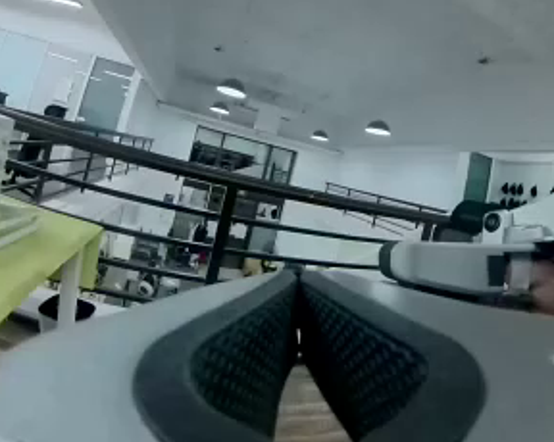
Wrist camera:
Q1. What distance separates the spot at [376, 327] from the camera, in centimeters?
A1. 8 centimeters

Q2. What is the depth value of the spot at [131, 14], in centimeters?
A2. 246 centimeters

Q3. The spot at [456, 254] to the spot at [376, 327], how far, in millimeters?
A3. 133 millimeters

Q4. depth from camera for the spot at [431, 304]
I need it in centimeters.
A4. 8 centimeters

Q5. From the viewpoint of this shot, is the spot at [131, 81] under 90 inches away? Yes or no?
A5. no

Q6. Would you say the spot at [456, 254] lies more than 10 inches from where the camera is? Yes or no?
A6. no

